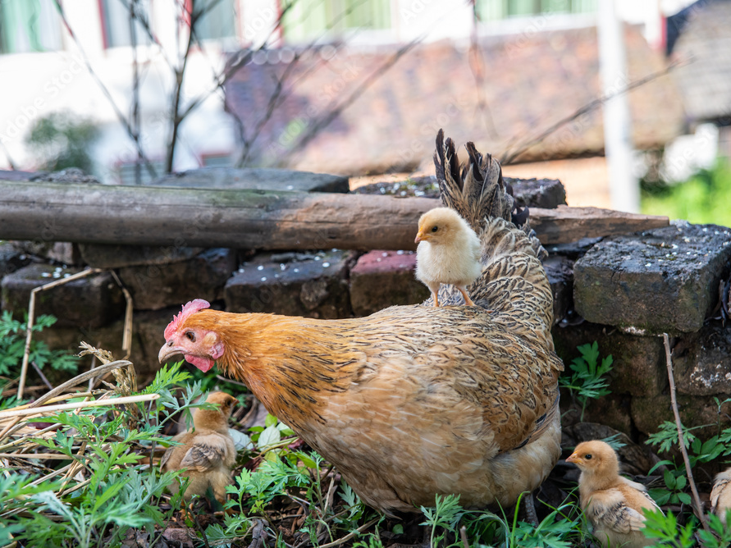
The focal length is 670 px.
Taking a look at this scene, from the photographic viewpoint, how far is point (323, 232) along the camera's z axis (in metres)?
3.33

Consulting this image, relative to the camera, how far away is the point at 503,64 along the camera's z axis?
10118mm

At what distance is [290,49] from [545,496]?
27.6 feet

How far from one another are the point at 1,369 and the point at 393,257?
2.11 m

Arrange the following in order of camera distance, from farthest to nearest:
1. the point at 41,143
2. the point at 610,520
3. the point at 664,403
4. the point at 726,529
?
the point at 41,143 → the point at 664,403 → the point at 610,520 → the point at 726,529

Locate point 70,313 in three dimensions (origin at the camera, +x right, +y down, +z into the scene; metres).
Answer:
(-1.59, 0.21, 3.62)

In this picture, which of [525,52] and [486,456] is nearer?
[486,456]

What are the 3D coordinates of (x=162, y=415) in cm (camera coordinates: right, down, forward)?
(-109, 76, 361)

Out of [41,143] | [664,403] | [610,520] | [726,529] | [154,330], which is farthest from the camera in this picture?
[41,143]

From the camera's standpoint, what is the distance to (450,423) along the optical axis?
2271 millimetres

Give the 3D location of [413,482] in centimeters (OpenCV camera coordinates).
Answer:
(17, 72, 232)

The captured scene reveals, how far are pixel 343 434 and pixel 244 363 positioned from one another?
16.7 inches

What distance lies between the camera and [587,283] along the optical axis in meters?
3.03

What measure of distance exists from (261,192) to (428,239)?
109 centimetres

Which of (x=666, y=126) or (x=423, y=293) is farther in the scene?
(x=666, y=126)

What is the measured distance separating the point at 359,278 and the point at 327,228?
300mm

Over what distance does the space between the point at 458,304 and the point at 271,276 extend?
1061 mm

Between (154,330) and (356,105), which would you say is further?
(356,105)

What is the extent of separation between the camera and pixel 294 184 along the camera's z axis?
390 centimetres

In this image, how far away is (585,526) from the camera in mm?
2603

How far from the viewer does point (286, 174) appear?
418 centimetres

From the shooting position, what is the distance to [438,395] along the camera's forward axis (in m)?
2.27

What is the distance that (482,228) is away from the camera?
10.4ft
